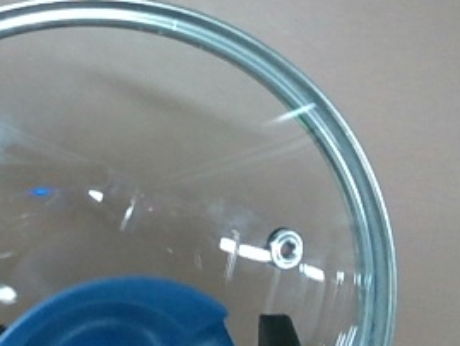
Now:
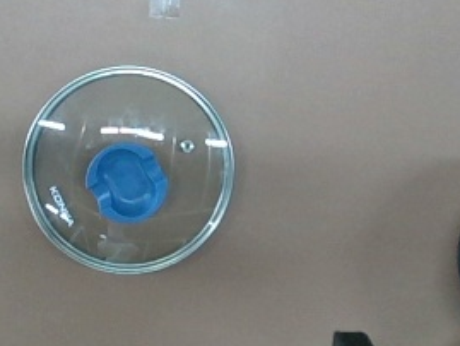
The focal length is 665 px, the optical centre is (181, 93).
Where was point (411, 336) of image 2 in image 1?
out of view
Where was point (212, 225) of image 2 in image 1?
out of view
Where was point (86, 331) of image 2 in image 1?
out of view
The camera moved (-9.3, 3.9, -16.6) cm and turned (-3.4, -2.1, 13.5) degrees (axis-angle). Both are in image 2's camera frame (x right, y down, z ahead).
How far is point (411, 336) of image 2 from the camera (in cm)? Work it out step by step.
In image 1: out of view, so can't triangulate
Depth ≈ 57.1 cm
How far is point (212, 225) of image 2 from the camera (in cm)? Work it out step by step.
In image 1: out of view, so can't triangulate
Depth ≈ 55.0 cm
